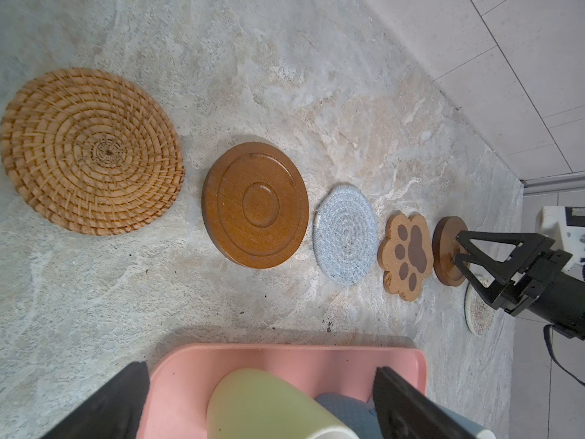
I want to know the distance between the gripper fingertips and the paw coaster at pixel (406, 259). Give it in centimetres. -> 33.2 centimetres.
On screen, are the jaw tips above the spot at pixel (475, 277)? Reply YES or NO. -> NO.
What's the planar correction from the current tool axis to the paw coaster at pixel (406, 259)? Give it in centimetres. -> Right: 21.0 centimetres and down: 10.4 centimetres.
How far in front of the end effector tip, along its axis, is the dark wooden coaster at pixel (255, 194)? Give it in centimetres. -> 16.0 centimetres.
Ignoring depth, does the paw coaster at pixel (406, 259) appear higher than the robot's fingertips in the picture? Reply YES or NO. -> YES.
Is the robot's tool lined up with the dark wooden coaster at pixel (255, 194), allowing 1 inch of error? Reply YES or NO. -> YES.
